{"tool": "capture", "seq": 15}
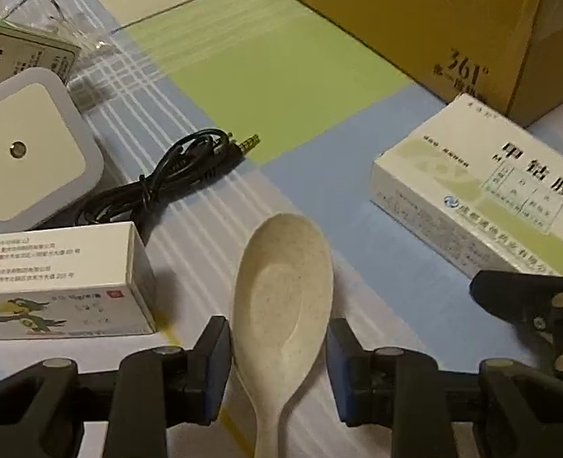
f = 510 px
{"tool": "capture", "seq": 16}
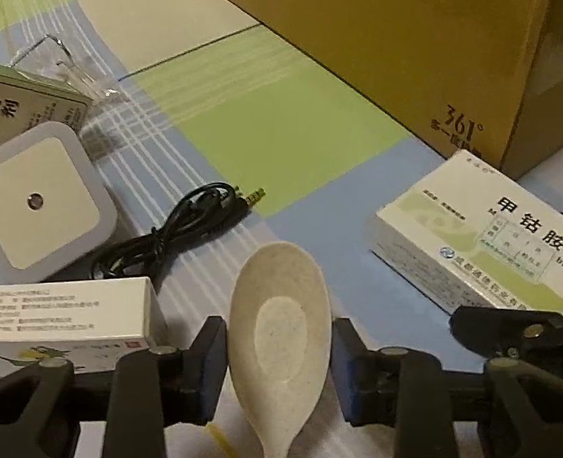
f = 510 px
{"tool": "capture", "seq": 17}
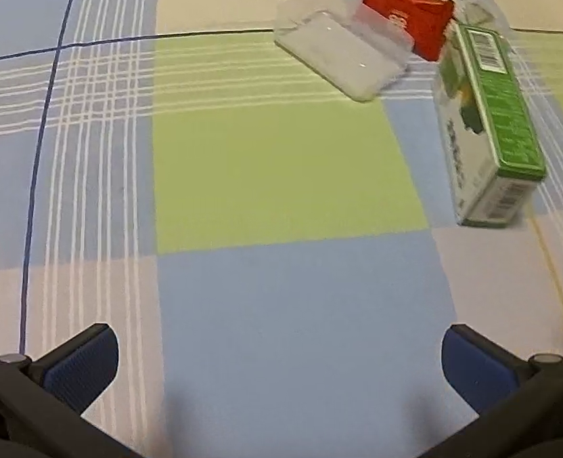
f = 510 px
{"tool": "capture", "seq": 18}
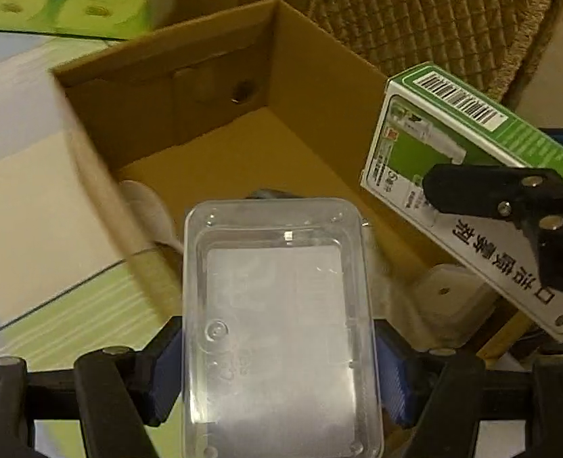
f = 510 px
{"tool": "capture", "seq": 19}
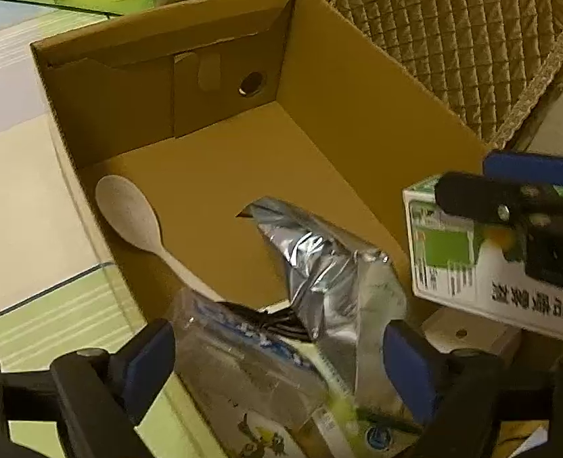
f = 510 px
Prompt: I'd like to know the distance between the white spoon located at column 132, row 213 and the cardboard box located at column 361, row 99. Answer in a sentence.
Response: From the white spoon located at column 132, row 213 to the cardboard box located at column 361, row 99 it is 18.7 cm.

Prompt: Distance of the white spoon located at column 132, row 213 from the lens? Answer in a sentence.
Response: Judging by eye, the white spoon located at column 132, row 213 is 35.6 cm from the camera.

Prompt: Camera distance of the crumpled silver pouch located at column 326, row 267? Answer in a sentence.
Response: The z-distance from the camera to the crumpled silver pouch located at column 326, row 267 is 27.2 cm.

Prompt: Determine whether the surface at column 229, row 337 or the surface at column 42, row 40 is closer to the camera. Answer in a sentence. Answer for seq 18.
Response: Between the surface at column 42, row 40 and the surface at column 229, row 337, the nearer to the camera turns out to be the surface at column 229, row 337.

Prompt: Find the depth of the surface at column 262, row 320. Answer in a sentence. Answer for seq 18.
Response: The distance between the camera and the surface at column 262, row 320 comes out to 13.0 cm.

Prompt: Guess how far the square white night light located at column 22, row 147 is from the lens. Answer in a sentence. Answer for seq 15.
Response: Measured from the camera, the square white night light located at column 22, row 147 is 19.8 cm away.

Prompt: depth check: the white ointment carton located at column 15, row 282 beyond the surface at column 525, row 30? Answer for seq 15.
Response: No

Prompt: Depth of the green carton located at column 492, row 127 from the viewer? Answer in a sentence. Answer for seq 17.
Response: Relative to the camera, the green carton located at column 492, row 127 sits at a depth of 23.8 cm.

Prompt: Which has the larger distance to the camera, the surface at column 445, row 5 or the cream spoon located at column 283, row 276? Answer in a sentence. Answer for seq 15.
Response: Of the surface at column 445, row 5 and the cream spoon located at column 283, row 276, the more remote from the camera is the surface at column 445, row 5.

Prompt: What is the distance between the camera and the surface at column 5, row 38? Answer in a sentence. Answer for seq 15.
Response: The surface at column 5, row 38 appears at a camera distance of 20.1 cm.

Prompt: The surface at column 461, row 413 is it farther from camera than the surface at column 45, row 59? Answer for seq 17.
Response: No

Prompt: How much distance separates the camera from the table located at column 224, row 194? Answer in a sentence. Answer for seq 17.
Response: The scene depth at the table located at column 224, row 194 is 27.4 cm.

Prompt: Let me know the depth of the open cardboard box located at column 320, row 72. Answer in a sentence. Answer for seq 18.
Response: The open cardboard box located at column 320, row 72 appears at a camera distance of 42.1 cm.

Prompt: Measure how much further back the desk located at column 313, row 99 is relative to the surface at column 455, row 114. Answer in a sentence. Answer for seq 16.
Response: Along the optical axis, the desk located at column 313, row 99 is offset behind the surface at column 455, row 114 by 6.7 cm.

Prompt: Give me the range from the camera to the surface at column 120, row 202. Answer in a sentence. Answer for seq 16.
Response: The range from the camera to the surface at column 120, row 202 is 26.2 cm.

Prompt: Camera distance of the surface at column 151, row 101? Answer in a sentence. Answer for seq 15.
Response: The camera sees the surface at column 151, row 101 at a depth of 27.0 cm.

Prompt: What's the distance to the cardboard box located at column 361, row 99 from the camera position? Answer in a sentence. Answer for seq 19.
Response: Measured from the camera, the cardboard box located at column 361, row 99 is 36.2 cm away.

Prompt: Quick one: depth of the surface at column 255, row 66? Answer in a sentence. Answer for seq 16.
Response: Looking through the camera, the surface at column 255, row 66 is about 34.5 cm away.

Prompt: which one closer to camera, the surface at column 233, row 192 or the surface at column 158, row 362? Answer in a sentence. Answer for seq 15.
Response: Weighing the surface at column 233, row 192 against the surface at column 158, row 362 for camera distance, the nearer is the surface at column 158, row 362.

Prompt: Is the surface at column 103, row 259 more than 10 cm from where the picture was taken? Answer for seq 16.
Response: Yes

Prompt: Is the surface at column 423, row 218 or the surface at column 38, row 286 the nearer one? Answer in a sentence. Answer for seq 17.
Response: Checking the surface at column 423, row 218 against the surface at column 38, row 286, the one with less depth is the surface at column 38, row 286.

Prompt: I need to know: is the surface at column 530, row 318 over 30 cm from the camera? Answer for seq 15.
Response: No

